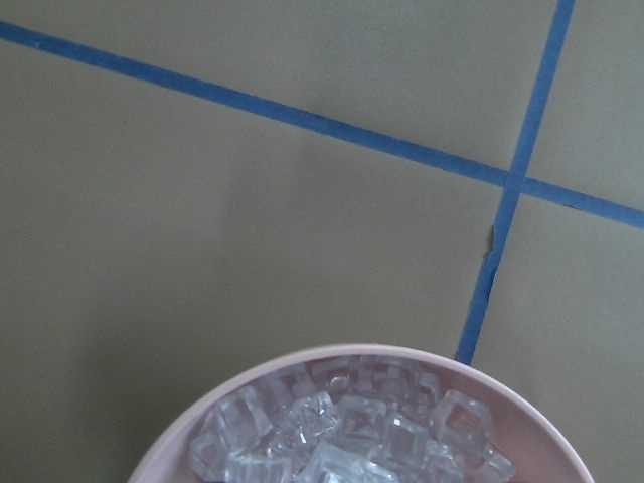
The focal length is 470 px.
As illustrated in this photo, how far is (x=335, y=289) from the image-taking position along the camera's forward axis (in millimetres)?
273

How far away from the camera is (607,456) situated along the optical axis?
276 millimetres

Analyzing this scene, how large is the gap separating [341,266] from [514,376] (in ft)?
0.40

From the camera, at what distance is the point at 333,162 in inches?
10.76

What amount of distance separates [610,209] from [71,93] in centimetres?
32.5

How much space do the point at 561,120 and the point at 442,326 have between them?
14.3 cm

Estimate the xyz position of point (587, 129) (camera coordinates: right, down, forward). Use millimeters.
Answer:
(158, -66, 278)

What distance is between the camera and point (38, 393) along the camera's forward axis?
0.27 metres

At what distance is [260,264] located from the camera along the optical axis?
272 millimetres

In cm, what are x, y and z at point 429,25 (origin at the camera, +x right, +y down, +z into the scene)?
(6.3, -12.8, 27.7)

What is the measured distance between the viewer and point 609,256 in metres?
0.28

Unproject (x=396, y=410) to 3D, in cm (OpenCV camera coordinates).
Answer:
(3.6, 8.2, 22.4)

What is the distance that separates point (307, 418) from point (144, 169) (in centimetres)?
16.6

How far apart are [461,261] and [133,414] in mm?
211

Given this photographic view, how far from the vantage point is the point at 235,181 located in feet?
0.89

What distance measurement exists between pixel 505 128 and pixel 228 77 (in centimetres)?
16.6

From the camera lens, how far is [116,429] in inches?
10.55

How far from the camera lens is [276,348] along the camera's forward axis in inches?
10.68
